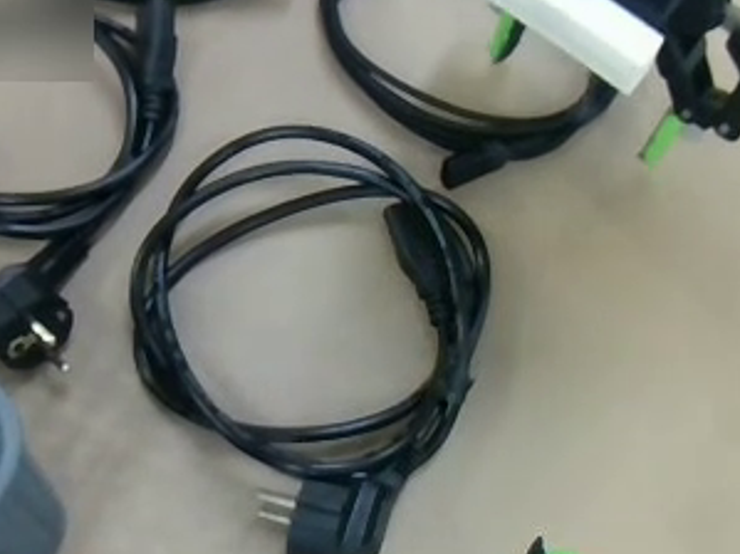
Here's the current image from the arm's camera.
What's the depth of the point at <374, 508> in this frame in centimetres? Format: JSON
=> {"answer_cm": 34.3}
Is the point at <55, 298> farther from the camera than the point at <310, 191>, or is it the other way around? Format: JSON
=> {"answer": "point at <310, 191>"}
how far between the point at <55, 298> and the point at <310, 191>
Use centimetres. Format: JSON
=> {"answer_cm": 13.1}
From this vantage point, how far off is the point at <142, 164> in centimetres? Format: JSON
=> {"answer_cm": 40.3}
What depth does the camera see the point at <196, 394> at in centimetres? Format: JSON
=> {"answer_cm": 36.0}
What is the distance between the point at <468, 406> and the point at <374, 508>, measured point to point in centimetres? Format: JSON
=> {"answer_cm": 7.1}
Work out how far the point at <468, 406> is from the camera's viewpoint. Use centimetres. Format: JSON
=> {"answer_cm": 39.0}
